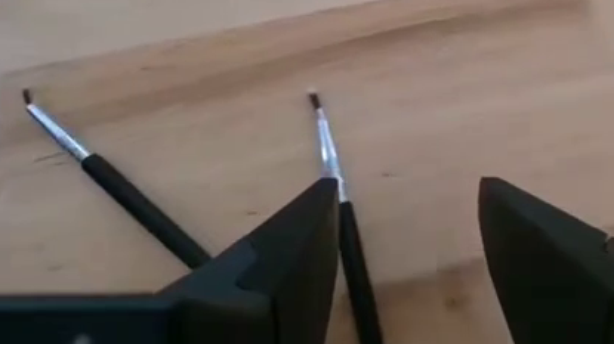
If the silver ferrule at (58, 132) drifted to the right in the image and the handle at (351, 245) didn't move, would the two get closer horizontally?
Answer:
yes
Split the photo with one vertical cut so the handle and the silver ferrule land in different parts: is the silver ferrule in the right or left part?
Answer:
left
